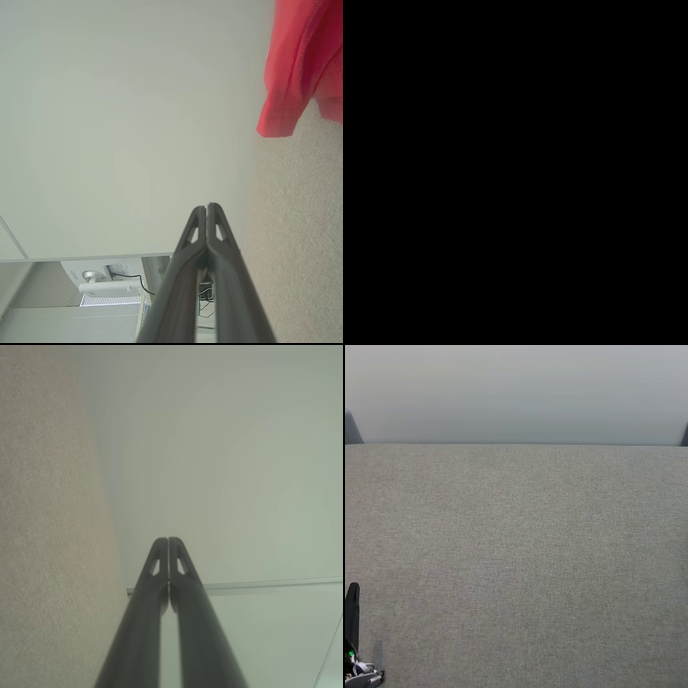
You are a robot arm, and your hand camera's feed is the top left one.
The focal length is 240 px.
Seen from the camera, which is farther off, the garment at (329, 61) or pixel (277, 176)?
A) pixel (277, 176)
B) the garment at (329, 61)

A)

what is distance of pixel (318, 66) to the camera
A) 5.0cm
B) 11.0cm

B)

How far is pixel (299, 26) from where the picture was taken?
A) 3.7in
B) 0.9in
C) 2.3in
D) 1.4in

A)

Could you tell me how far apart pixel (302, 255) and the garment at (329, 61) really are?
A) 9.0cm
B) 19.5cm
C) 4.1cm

B)

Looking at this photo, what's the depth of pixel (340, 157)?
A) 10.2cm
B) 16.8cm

B)

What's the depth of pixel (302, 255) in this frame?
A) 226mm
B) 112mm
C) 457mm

A)

